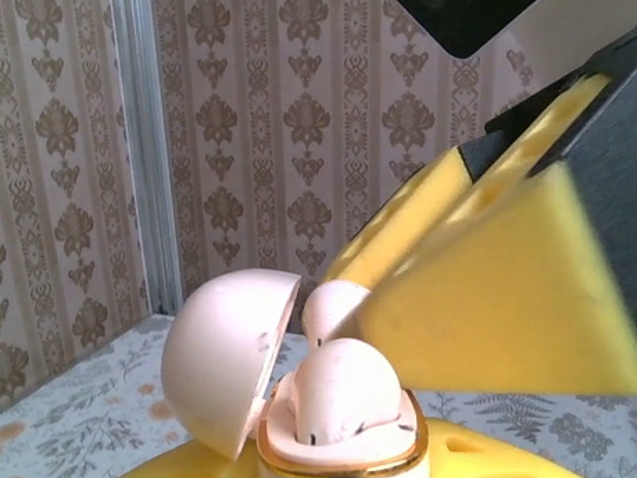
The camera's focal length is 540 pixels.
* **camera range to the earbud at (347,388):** 7 cm
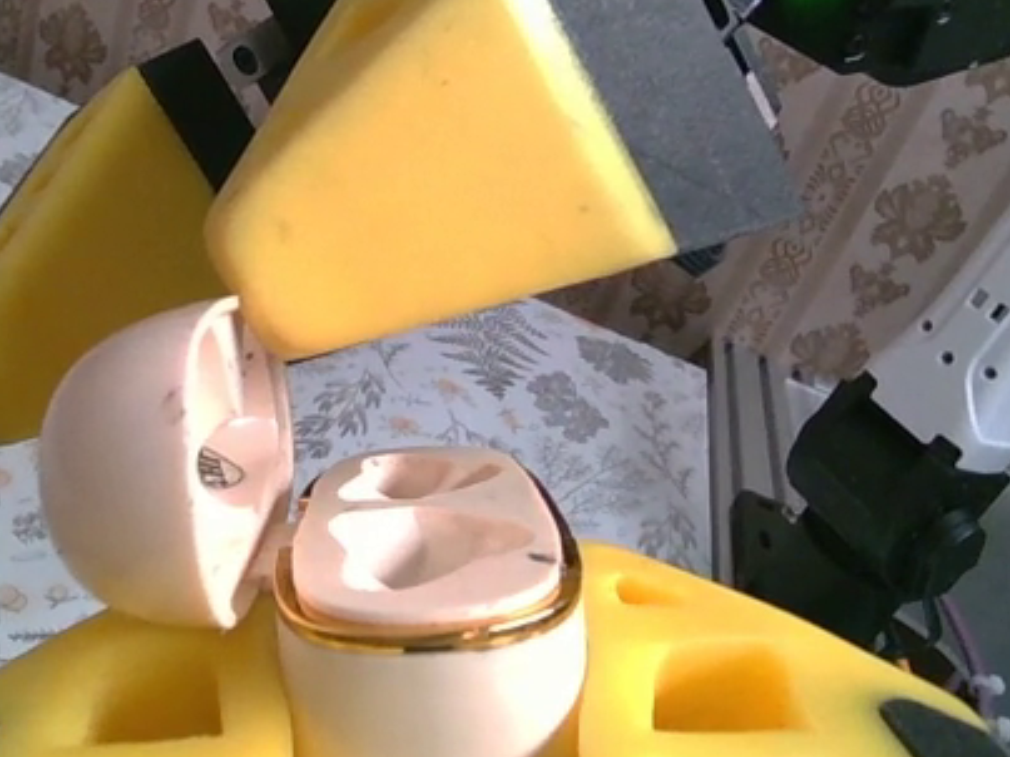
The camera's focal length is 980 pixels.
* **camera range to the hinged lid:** 7 cm
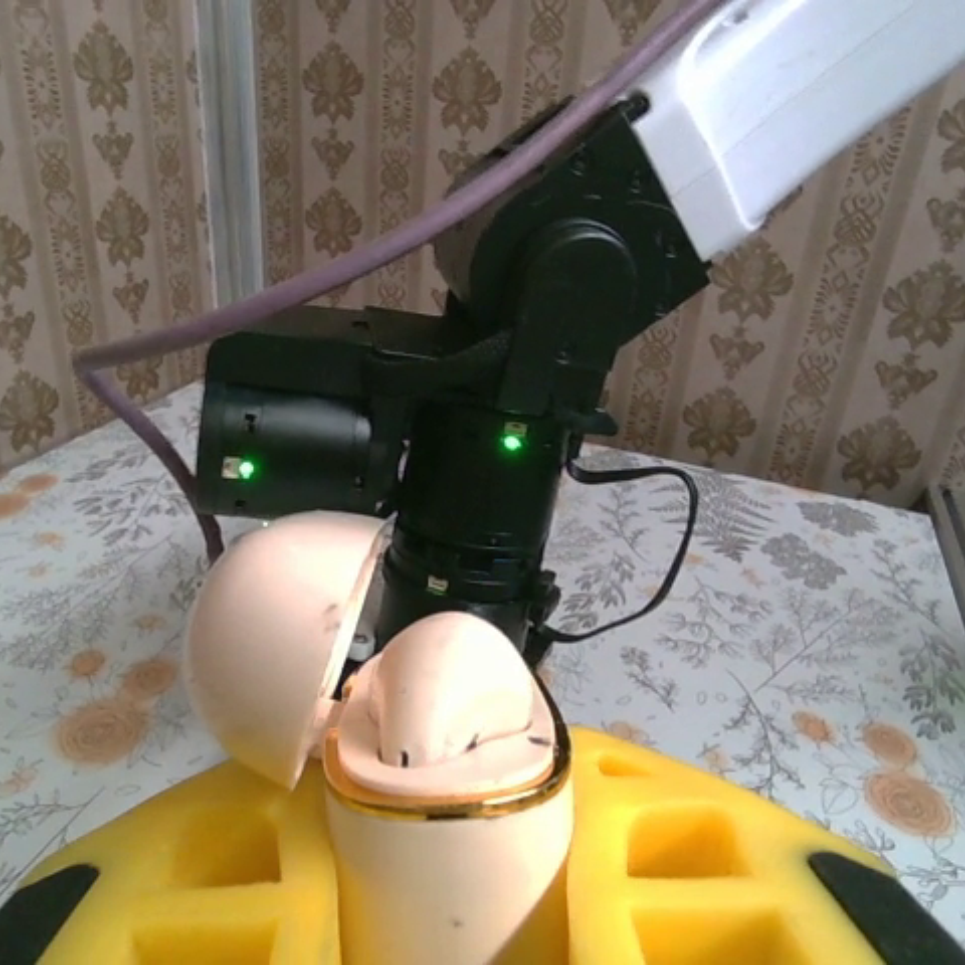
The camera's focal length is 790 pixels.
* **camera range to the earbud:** 7 cm
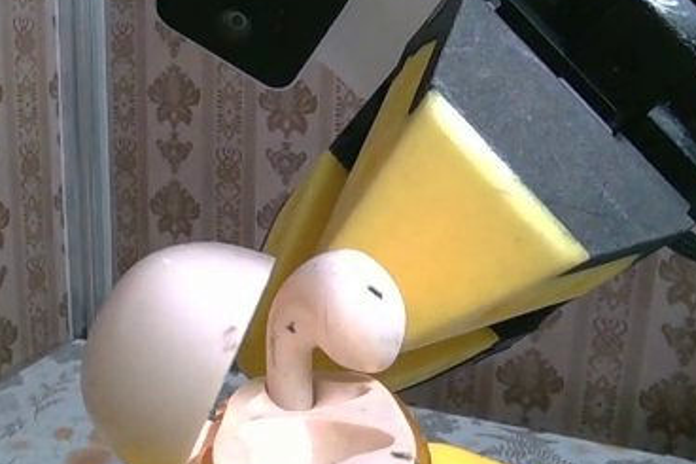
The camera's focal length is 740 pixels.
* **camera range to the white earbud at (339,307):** 8 cm
